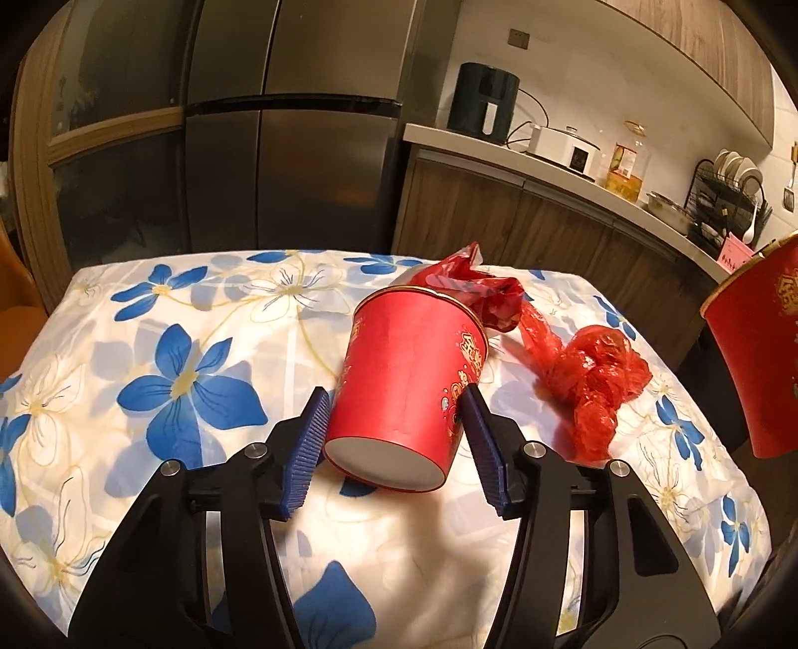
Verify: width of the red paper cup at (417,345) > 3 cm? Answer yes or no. Yes.
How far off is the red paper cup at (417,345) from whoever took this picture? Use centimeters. 12.7 cm.
